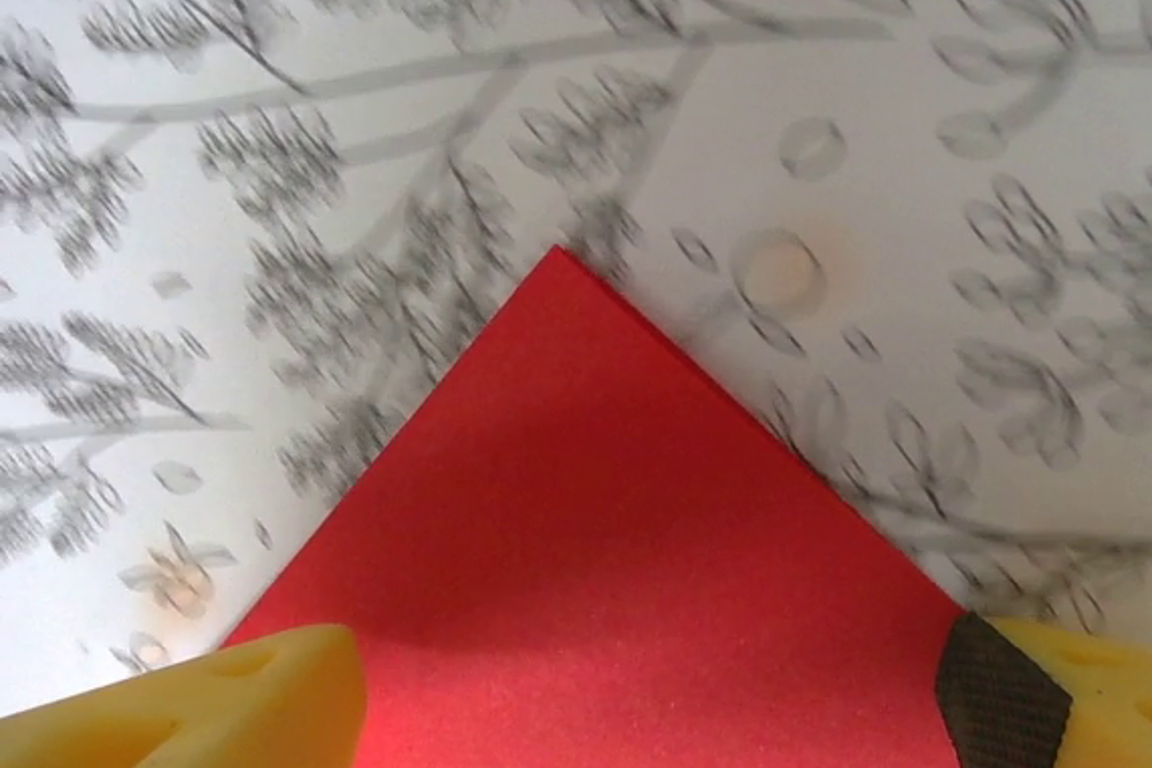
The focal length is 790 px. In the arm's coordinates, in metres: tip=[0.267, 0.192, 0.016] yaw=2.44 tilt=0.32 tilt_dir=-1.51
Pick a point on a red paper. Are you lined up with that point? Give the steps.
Red paper: pixel (634, 633)
Where the gripper would land: (667, 640)
Offset right in the image ≈ -0.004 m
Offset up in the image ≈ 0.000 m
Image right, in the arm's axes = (cos(yaw), sin(yaw)) = (cos(2.44), sin(2.44)) = (-0.764, 0.645)
Image up, in the arm's axes = (-sin(yaw), cos(yaw)) = (-0.645, -0.764)
Move = offset right · image right + offset up · image up = -0.004 · (-0.764, 0.645) + 0.000 · (-0.645, -0.764) = (0.003, -0.003) m
Target = tip + move = (0.267, 0.192) + (0.003, -0.003) = (0.270, 0.189) m
Length of the move = √(0.003² + (-0.003)²) = 0.004 m
Lined up (within 0.02 m)? 0.004 < 0.02, so yes
